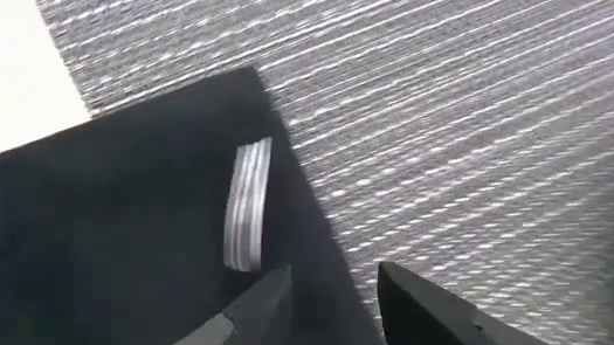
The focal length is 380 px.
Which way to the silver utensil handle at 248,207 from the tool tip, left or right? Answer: left
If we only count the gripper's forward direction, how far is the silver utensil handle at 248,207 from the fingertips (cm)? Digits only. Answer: 2.4
